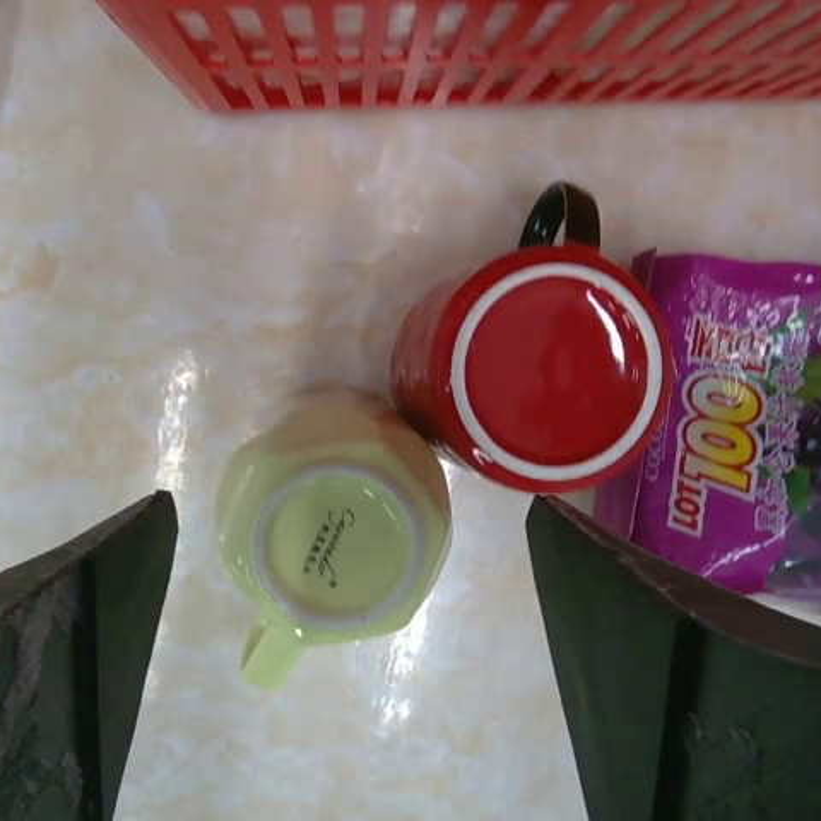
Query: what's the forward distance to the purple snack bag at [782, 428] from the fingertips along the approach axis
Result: 7.0 cm
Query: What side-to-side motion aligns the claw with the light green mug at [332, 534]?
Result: 0.6 cm left
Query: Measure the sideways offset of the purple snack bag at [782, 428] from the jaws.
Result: 15.3 cm right
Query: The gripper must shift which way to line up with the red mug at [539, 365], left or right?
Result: Right
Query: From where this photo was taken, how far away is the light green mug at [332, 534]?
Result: 18.5 cm
